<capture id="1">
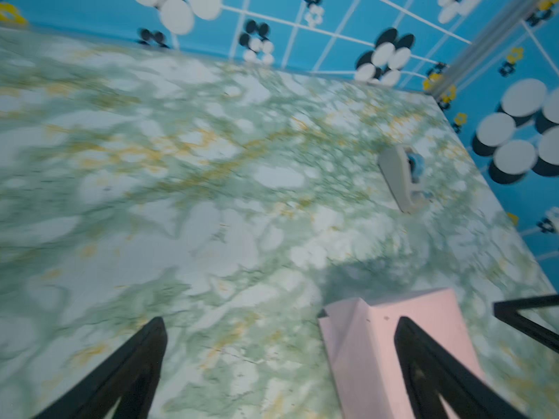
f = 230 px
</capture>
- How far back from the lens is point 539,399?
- The scene depth at point 539,399 is 368 mm.
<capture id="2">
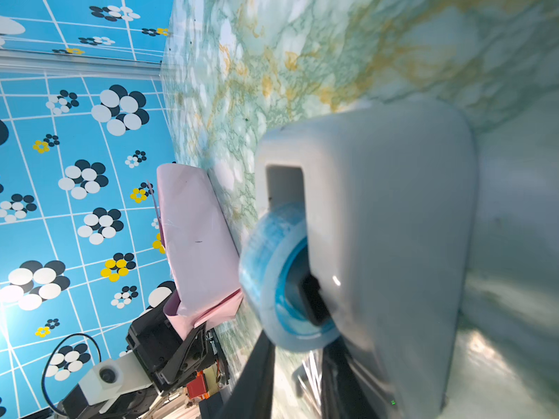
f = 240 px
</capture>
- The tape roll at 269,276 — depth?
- Relative to the camera, the tape roll at 269,276 sits at a depth of 64 mm.
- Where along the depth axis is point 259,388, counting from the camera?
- Point 259,388 appears at a camera distance of 67 mm.
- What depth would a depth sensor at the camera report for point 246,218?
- In camera coordinates, point 246,218 has a depth of 260 mm.
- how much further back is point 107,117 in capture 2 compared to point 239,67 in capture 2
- Measured from the camera, point 107,117 in capture 2 sits behind point 239,67 in capture 2 by 552 mm.
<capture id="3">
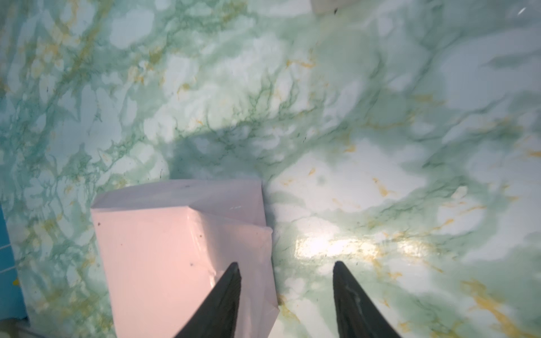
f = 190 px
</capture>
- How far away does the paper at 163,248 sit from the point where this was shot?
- Measured from the camera, the paper at 163,248 is 132 mm away.
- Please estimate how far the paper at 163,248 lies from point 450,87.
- The Euclidean distance from the paper at 163,248 to point 450,87 measures 230 mm.
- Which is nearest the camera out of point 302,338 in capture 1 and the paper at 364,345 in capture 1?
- Between point 302,338 in capture 1 and the paper at 364,345 in capture 1, the one that comes first in depth is the paper at 364,345 in capture 1.
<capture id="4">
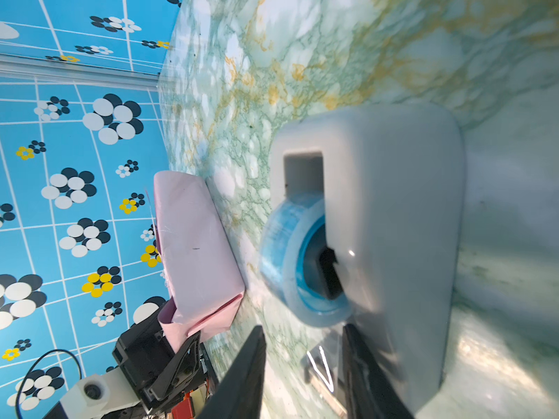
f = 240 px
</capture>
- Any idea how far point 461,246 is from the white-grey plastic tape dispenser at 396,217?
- The direct distance between point 461,246 and the white-grey plastic tape dispenser at 396,217 works out to 39 mm.
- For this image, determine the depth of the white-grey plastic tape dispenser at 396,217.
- The range from the camera to the white-grey plastic tape dispenser at 396,217 is 63 mm.
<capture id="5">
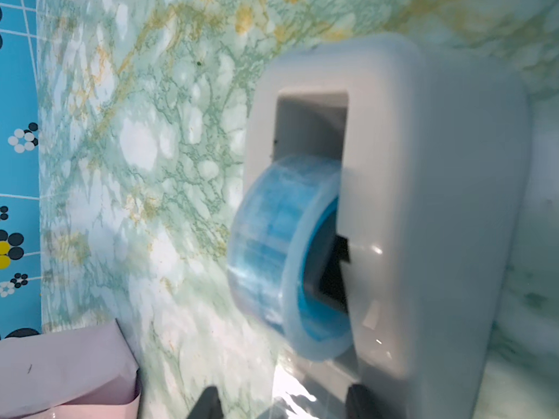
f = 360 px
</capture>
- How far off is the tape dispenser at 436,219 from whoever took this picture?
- From the lens, the tape dispenser at 436,219 is about 70 mm away.
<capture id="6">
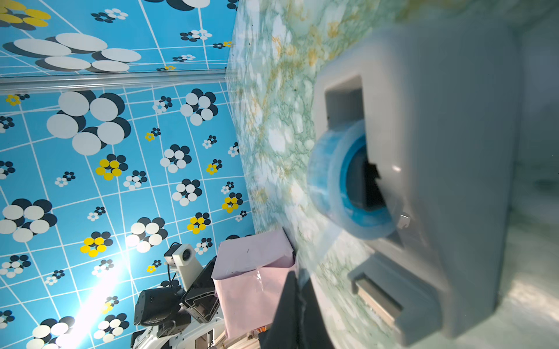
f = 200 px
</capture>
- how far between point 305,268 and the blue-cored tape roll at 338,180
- The 3D distance between point 305,268 and the blue-cored tape roll at 338,180 comes to 286 mm.
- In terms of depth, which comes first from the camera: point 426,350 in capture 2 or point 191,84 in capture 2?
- Checking point 426,350 in capture 2 against point 191,84 in capture 2, the one with less depth is point 426,350 in capture 2.
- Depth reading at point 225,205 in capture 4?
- Seen from the camera, point 225,205 in capture 4 lies at a depth of 324 mm.
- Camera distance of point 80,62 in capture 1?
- Point 80,62 in capture 1 is at a depth of 334 mm.
